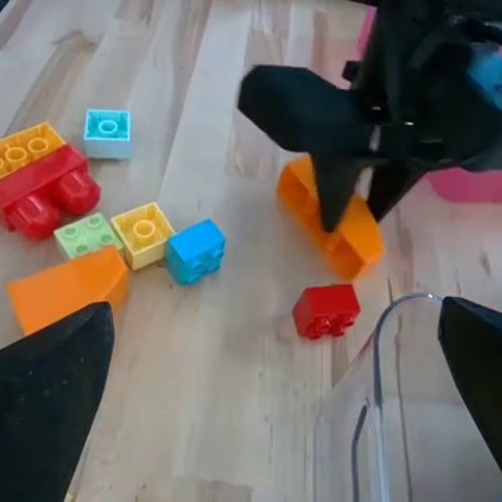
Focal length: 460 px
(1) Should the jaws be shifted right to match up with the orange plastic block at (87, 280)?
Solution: Nope
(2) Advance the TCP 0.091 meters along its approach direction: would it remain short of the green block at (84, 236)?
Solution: Yep
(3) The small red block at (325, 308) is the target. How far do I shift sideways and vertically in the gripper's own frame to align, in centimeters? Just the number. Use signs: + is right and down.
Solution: (3.7, 7.3)
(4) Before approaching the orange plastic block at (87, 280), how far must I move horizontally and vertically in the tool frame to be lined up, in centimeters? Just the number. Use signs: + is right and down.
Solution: (-9.9, 5.0)
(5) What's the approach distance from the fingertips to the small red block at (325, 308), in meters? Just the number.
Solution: 0.147
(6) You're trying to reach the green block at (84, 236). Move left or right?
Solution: left
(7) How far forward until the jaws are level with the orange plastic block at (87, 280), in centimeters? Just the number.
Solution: 13.5
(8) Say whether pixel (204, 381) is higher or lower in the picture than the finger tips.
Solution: Lower
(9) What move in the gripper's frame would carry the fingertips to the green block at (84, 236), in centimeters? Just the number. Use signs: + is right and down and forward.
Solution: (-11.0, 3.6, 17.0)
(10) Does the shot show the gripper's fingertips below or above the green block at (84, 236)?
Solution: Below
